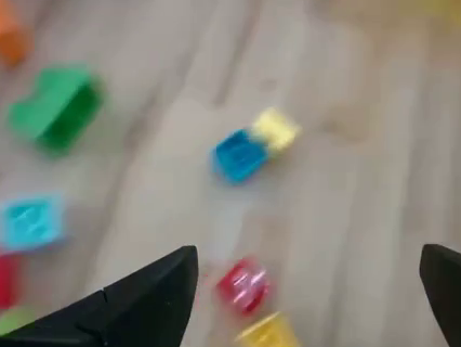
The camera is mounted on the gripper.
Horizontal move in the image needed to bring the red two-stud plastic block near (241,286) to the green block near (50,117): left.
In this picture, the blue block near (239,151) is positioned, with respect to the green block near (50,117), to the right.
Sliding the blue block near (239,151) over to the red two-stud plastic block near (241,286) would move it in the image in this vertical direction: down.
